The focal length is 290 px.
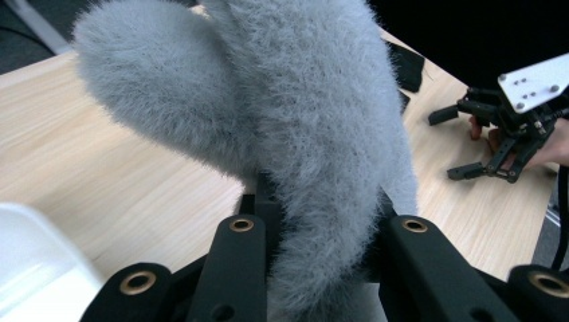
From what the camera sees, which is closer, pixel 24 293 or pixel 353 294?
pixel 353 294

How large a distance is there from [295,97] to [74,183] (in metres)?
0.303

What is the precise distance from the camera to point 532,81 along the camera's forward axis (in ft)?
1.051

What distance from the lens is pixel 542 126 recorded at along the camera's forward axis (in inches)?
12.95

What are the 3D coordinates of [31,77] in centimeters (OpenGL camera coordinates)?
(-29.7, 9.9, -33.9)

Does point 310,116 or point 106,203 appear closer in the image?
point 310,116

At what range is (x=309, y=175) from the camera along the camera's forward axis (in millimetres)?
78

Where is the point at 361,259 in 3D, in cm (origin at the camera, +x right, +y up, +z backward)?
(2.1, -2.7, -7.8)

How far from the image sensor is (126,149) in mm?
318

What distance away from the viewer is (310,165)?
7.8cm

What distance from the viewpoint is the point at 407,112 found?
17.71 inches

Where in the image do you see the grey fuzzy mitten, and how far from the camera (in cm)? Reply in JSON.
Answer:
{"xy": [316, 134], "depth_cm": 7.7}

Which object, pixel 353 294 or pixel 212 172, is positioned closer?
pixel 353 294

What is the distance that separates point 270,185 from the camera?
0.087 m

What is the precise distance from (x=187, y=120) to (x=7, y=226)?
7.81 inches

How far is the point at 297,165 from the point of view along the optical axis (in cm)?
7.9

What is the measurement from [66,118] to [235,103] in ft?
1.073

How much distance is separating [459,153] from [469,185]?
5.5cm
